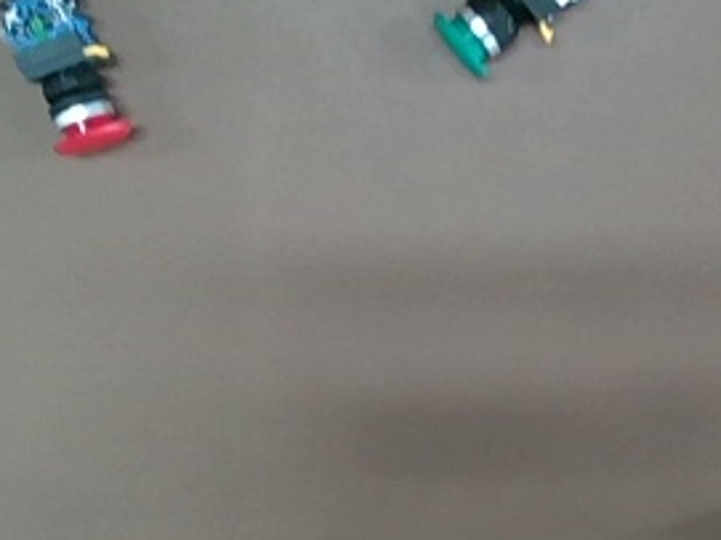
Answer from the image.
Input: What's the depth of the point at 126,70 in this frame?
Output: The depth is 0.535 m.
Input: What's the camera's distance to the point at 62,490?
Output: It's roughly 0.583 m from the lens.
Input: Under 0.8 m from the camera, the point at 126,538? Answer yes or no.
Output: yes
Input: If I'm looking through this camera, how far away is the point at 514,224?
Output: About 0.523 m.
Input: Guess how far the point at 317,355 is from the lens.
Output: Approximately 0.550 m.
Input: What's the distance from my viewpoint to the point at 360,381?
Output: 0.550 m.
